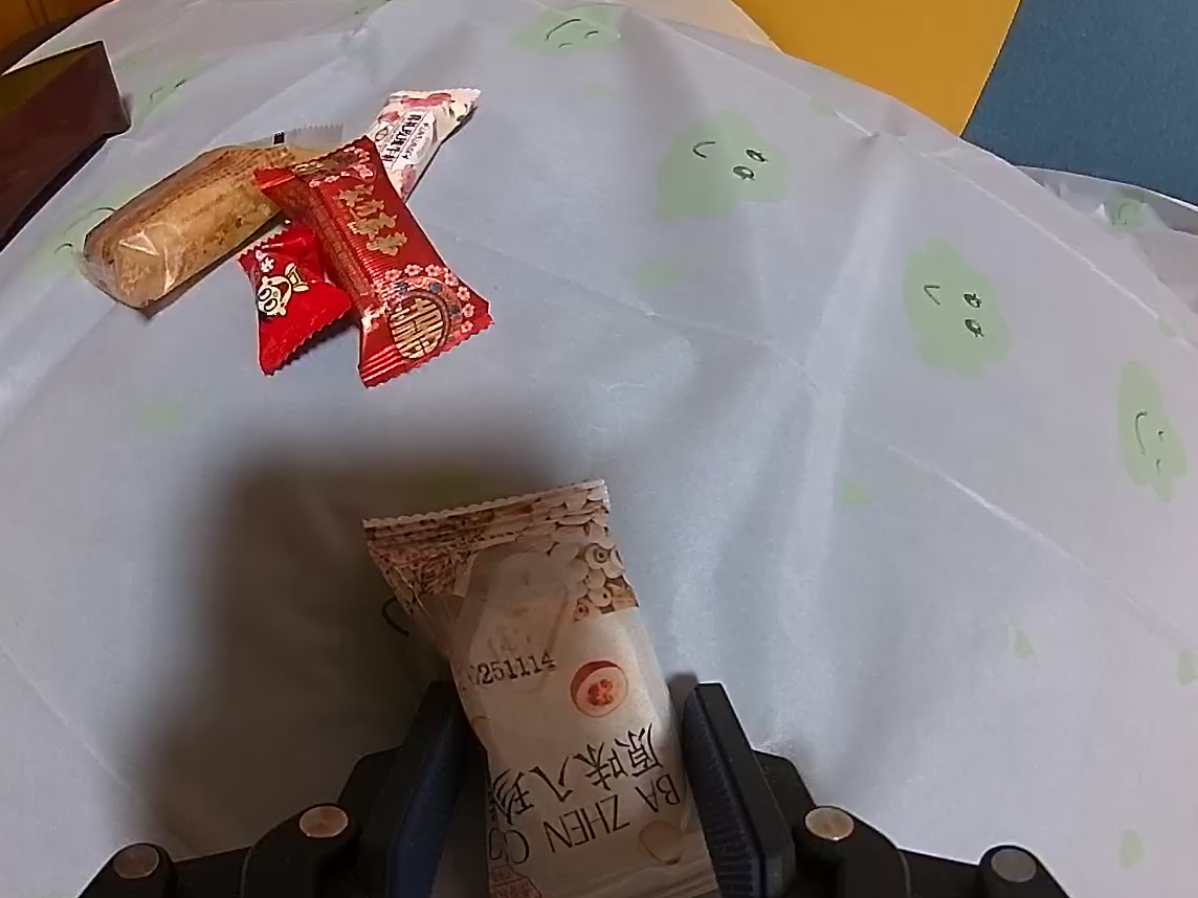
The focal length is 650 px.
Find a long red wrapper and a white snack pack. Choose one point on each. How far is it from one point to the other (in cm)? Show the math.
Long red wrapper: at (416, 306), depth ≈ 14.4 cm
White snack pack: at (520, 589), depth ≈ 12.0 cm
Gap in the image plane ≈ 7.0 cm
Depth gap = 14.4 - 12.0 = 2.4 cm
Total distance = sqrt(gap in the image plane^2 + depth gap^2) = sqrt(7.0^2 + 2.4^2) = 7.4 cm
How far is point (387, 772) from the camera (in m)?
0.09
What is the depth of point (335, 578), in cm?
12.6
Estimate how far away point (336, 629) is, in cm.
12.2
